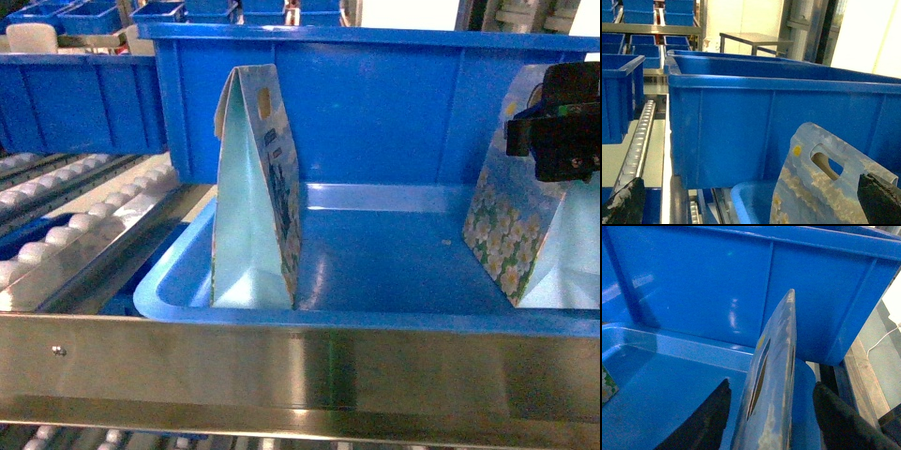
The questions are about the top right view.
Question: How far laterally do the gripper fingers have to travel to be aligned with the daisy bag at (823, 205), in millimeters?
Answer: right by 75 millimeters

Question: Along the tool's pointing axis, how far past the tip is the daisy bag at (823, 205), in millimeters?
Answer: 89 millimeters

